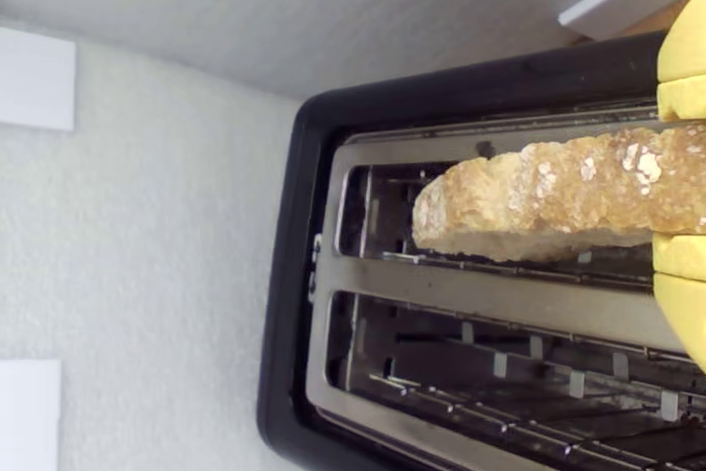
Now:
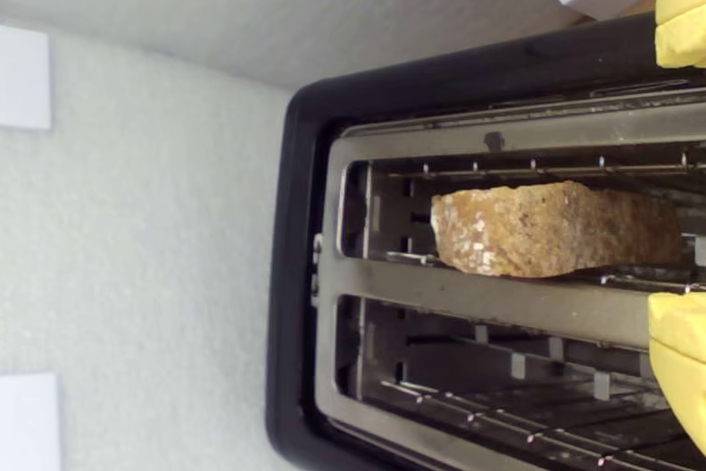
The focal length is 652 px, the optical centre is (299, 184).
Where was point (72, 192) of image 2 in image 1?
[90, 189]
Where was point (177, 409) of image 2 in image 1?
[179, 398]
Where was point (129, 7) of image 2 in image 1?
[151, 18]
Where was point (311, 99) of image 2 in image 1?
[319, 108]
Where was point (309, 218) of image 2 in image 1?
[310, 219]
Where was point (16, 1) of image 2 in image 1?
[46, 10]
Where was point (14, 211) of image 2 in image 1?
[35, 204]
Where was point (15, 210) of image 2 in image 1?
[36, 204]
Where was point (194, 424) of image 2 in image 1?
[194, 412]
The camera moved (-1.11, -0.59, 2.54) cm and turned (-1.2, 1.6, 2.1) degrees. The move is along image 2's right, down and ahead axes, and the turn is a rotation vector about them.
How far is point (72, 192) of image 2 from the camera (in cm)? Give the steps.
Same point in image 1: (90, 189)
Lens distortion: small
With the camera's turn undone = (90, 189) rotated by (1.2, -1.6, -2.1) degrees = (70, 183)
Shift in y = 183 - 192 = -9 px, too small to triangulate
Depth: about 46.7 cm
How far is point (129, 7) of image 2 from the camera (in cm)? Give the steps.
Same point in image 1: (151, 18)
Lens distortion: small
With the camera's turn undone = (151, 18) rotated by (1.2, -1.6, -2.1) degrees = (125, 8)
Shift in x = 125 - 129 = -4 px, too small to triangulate
Depth: about 50.6 cm
